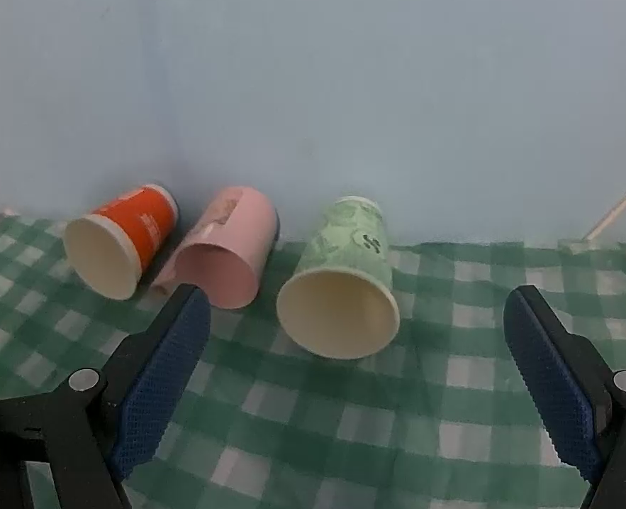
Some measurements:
**Question:** Is the spot at pixel (x=432, y=135) further back in the scene than the spot at pixel (x=159, y=243)? (Y/N)
**Answer:** N

**Question:** Need the closer of the spot at pixel (x=589, y=406) and the spot at pixel (x=234, y=410) to the camera.
**Answer:** the spot at pixel (x=589, y=406)

**Question:** The spot at pixel (x=110, y=227) nearer to the lens than the spot at pixel (x=62, y=132)? (Y/N)
**Answer:** Y

**Question:** Along the viewing direction, how far away is the spot at pixel (x=557, y=164) in centimetres?
**Answer:** roughly 35.3 centimeters

**Question:** Give me the direct distance from the spot at pixel (x=110, y=227) to the spot at pixel (x=159, y=243). Use centimetres.
**Answer:** roughly 7.5 centimeters

